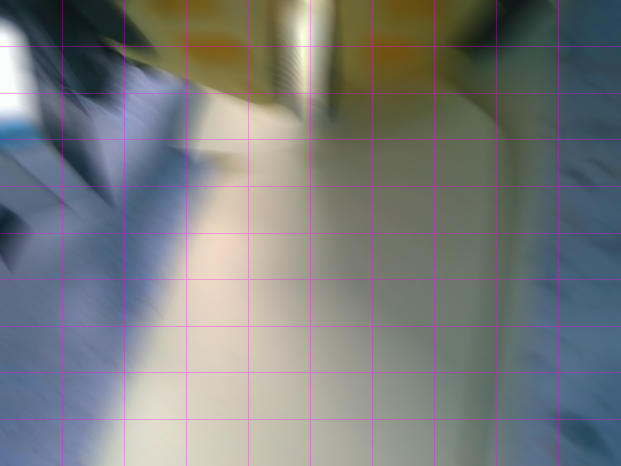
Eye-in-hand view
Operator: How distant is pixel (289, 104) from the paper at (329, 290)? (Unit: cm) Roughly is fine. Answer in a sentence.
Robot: I'd say 5cm.
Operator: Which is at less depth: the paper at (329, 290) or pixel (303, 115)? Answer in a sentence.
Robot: The paper at (329, 290) is closest.
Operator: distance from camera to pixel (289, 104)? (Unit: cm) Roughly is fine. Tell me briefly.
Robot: About 9cm.
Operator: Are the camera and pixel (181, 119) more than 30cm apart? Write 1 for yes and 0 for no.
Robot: 0
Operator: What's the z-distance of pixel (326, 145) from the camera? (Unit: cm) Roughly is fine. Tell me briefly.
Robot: Looks like 9cm.
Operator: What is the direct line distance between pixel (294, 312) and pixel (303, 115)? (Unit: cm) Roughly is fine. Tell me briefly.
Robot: Close to 5cm.
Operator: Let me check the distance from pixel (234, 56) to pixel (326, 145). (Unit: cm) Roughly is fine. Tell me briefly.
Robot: Roughly 3cm in a straight line.
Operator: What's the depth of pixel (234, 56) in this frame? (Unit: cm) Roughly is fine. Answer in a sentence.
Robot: It's 7cm away.
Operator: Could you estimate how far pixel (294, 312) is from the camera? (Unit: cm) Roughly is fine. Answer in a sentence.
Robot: It's 7cm away.
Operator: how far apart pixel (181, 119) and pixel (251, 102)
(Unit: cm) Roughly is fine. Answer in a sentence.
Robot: The distance is about 11cm.
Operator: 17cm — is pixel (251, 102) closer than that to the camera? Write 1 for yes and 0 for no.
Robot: 1
